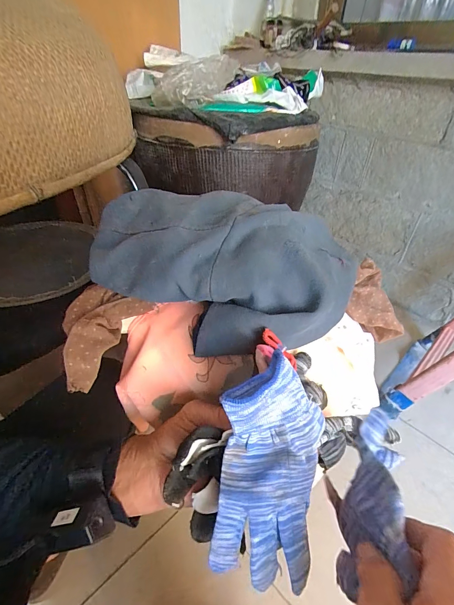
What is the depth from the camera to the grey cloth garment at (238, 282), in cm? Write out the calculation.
Edges: (89, 267), (356, 277)
Real span across the view ≈ 33.2 cm
Span in the image = sqrt((356 - 89)^2 + (277 - 267)^2) = 267 px
Focal length ≈ 310 px
Distance = focal length * real span / span in the image = 310 * 33.2 / 267 = 38.5 cm
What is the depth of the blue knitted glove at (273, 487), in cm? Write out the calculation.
Edges: (276, 349), (257, 590)
Real span across the view ≈ 18.9 cm
Span in the image = sqrt((276 - 257)^2 + (590 - 349)^2) = 242 px
Distance = focal length * real span / span in the image = 310 * 18.9 / 242 = 24.2 cm
